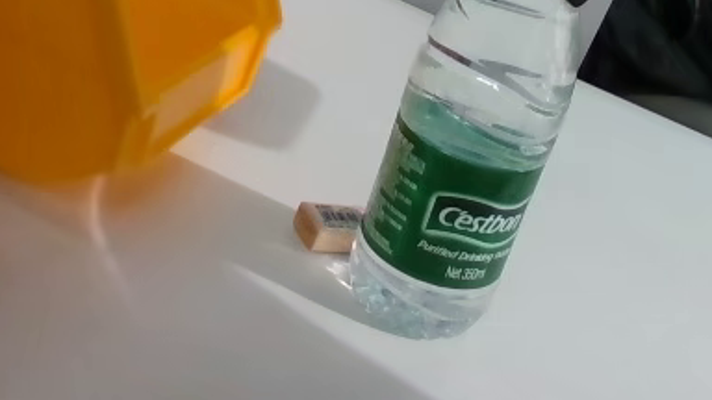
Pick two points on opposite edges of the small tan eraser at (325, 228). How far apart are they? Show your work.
Physical size ≈ 2.2 cm
Endpoints: (323, 253), (328, 203)
Size in the image = √((328 - 323)² + (253 - 203)²) = 50 px
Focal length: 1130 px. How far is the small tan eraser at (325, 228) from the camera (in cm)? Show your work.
Depth = focal length · physical size / size in the image = 1130 · 2.2 / 50 = 49.7 cm
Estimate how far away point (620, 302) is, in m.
0.528
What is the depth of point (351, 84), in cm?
64.4
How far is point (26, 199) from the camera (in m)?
0.430
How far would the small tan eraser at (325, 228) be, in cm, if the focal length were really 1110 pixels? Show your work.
Depth = focal length · physical size / size in the image = 1110 · 2.2 / 50 = 48.8 cm
